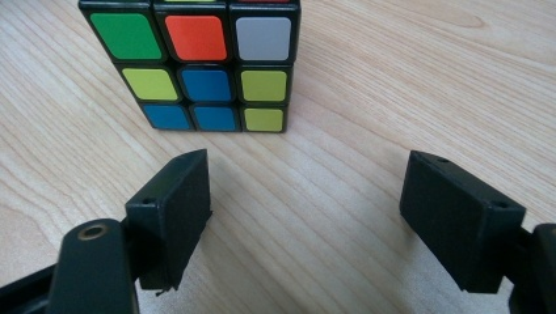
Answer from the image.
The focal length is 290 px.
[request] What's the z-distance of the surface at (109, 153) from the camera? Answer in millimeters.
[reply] The camera is 115 mm from the surface at (109, 153).
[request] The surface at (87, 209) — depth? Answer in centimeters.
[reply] It's roughly 10.4 cm from the lens.
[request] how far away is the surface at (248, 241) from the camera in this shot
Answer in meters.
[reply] Estimated at 0.098 m.
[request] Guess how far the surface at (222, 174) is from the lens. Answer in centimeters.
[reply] 11.0 cm from the camera.
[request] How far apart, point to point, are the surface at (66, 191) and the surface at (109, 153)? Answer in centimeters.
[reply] That's roughly 2.0 cm.
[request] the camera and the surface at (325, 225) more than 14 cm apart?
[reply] nope
